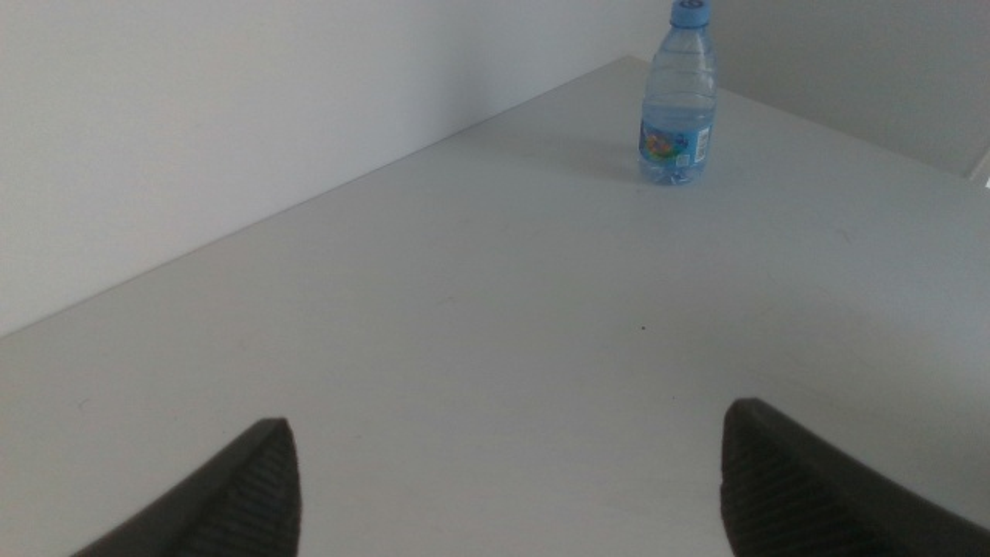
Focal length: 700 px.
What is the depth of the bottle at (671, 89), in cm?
61.2
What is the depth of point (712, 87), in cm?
61.0
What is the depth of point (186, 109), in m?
0.549
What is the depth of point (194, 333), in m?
0.540
